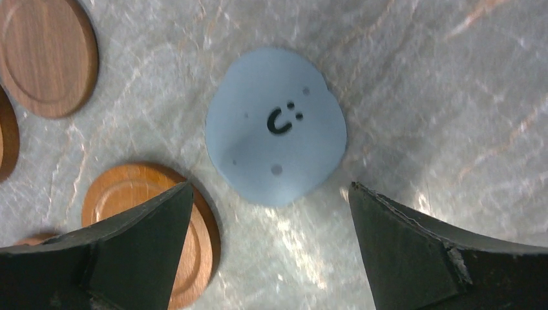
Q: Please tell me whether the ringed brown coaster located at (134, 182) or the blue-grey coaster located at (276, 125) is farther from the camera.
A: The ringed brown coaster.
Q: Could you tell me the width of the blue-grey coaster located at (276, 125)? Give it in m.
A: 0.082 meters or so.
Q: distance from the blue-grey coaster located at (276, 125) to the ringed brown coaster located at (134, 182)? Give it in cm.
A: Straight line: 10.4 centimeters.
